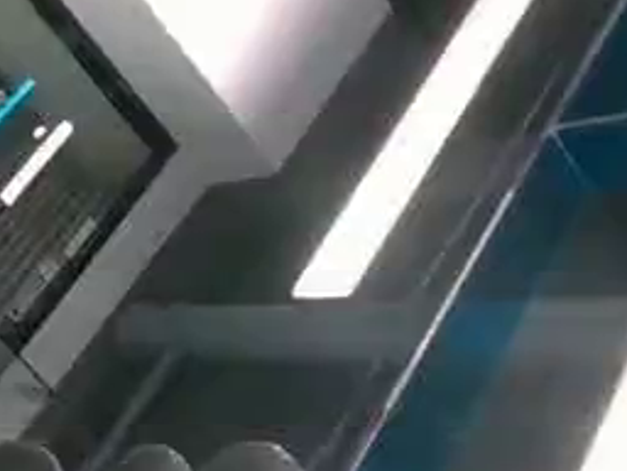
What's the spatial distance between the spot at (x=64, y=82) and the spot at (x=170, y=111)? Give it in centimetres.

roughly 38.3 centimetres

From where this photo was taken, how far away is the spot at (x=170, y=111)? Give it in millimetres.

Estimated at 3568 millimetres.

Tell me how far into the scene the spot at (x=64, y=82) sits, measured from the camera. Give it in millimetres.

Close to 3570 millimetres.

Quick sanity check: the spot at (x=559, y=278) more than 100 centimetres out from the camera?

Yes

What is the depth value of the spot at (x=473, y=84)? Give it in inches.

Looks like 119.9 inches.

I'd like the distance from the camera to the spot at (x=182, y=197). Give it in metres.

About 3.670 metres.

